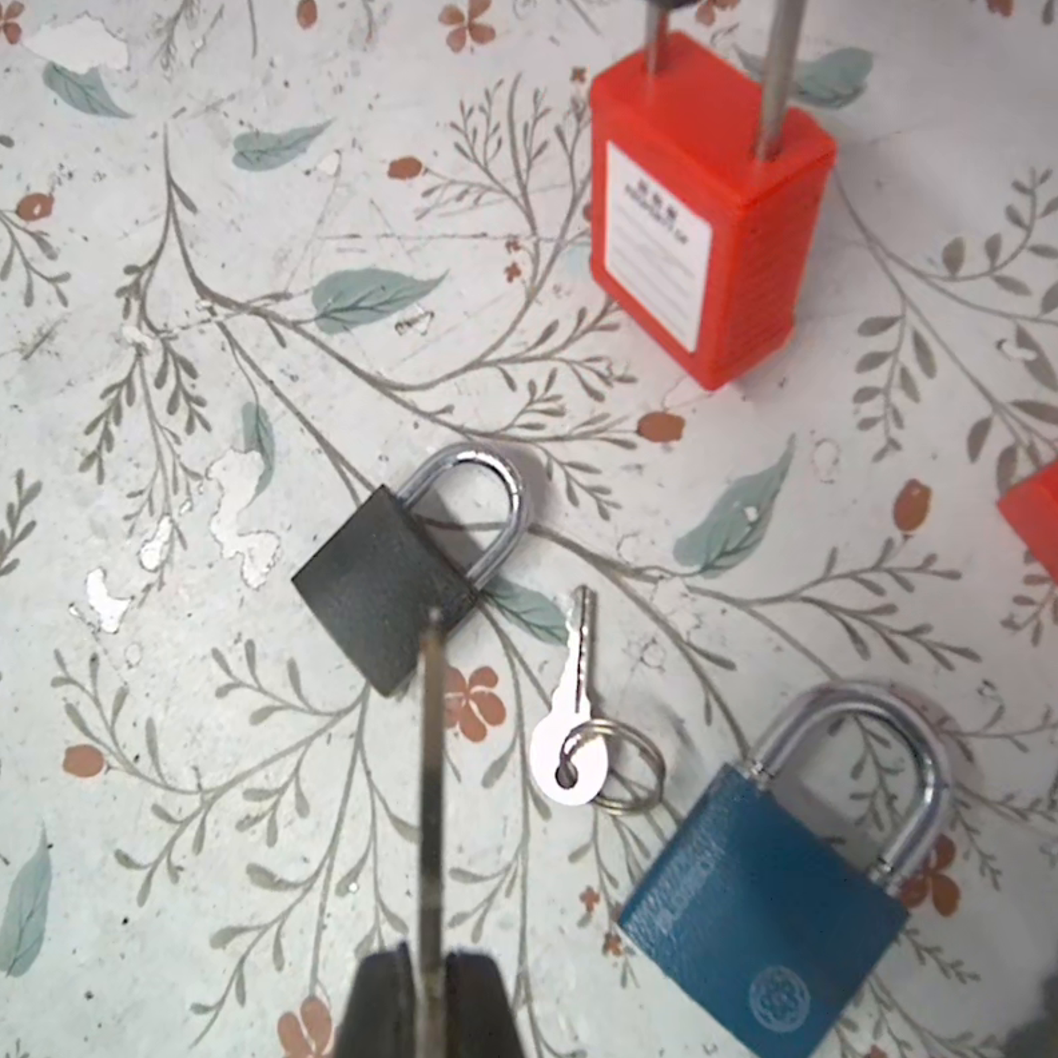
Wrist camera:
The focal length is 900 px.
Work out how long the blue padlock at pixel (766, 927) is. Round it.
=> About 6 centimetres, I think.
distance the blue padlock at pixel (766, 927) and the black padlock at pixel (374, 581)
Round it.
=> Straight line: 9 centimetres.
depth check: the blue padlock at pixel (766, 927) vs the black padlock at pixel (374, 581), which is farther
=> The black padlock is further away.
